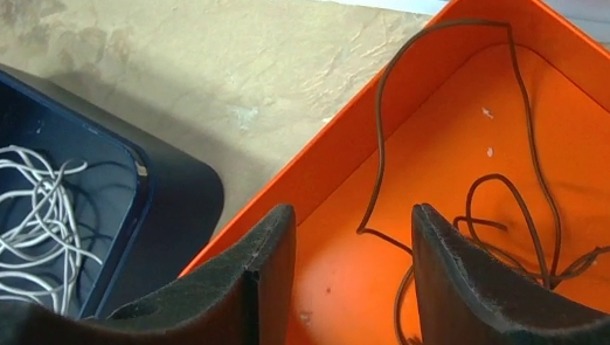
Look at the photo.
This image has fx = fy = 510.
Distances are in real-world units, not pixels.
[INFO] the point at <76, 264> → the point at <401, 323> length: 19 cm.
[INFO] the point at <62, 277> distance to camera: 30 cm.
[INFO] the point at <403, 285> camera depth: 22 cm.
[INFO] far object the point at <401, 323> vs the point at <164, 63>: The point at <164, 63>.
[INFO] Distance (the point at <62, 277>, the point at <223, 220>): 11 cm.
[INFO] range to the point at <216, 183>: 27 cm.
[INFO] the point at <223, 220> observed depth: 27 cm.
[INFO] depth to the point at <76, 264>: 30 cm.
